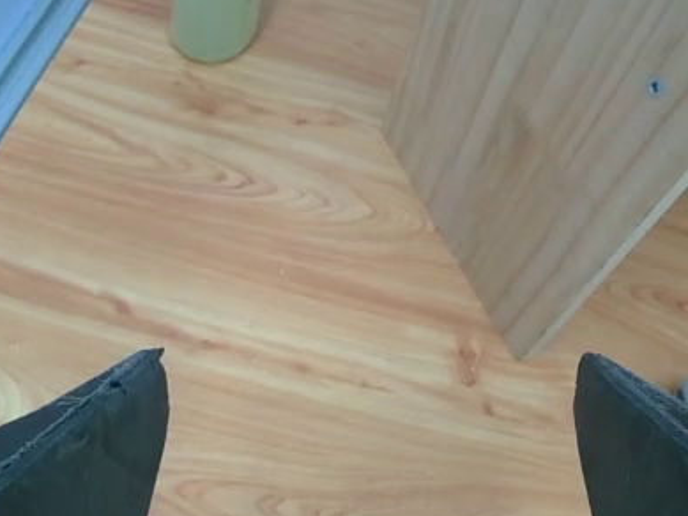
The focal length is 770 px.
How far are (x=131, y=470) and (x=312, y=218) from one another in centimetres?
38.8

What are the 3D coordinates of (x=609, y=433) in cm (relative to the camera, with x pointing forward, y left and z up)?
(12.4, -4.4, -2.9)

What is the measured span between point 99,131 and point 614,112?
33.2 cm

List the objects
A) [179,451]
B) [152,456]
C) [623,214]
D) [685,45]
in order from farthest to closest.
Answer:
[179,451]
[623,214]
[685,45]
[152,456]

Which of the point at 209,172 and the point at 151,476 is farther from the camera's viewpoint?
the point at 209,172

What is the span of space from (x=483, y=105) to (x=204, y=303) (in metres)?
0.201

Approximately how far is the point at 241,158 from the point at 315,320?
5.17 inches

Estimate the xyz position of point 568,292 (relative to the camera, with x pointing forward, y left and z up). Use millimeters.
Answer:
(413, -123, -19)

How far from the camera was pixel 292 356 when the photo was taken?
45.2cm

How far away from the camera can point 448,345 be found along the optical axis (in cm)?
47.5

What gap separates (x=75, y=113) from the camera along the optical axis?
0.521 m

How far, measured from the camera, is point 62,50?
0.549 metres

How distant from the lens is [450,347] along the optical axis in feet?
1.555

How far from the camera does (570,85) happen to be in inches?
14.47

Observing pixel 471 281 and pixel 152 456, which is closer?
pixel 152 456

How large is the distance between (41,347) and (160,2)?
29.5 cm

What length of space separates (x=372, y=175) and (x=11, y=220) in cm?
23.3

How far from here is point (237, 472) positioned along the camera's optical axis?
0.408 m

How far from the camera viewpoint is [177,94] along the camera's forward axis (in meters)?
0.546

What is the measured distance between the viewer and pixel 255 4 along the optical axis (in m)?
0.553

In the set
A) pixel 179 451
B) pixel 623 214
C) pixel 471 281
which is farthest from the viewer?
pixel 471 281

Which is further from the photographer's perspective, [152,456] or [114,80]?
[114,80]

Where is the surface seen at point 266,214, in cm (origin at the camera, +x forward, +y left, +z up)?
(50.4, 5.0, 2.8)
